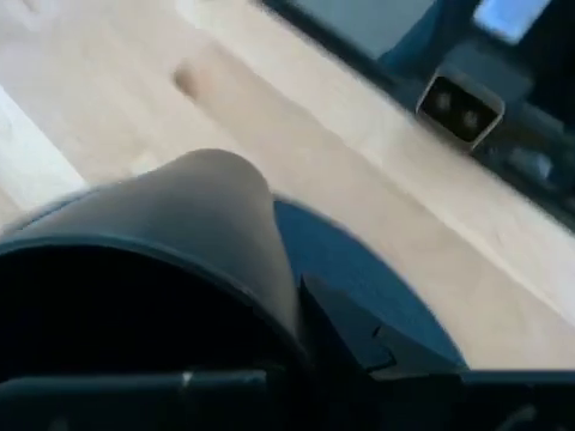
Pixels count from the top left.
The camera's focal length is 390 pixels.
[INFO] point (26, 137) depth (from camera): 11 inches
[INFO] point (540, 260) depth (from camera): 9 inches
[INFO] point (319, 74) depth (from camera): 11 inches
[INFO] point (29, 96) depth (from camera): 11 inches
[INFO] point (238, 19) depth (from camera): 11 inches
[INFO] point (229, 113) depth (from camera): 11 inches
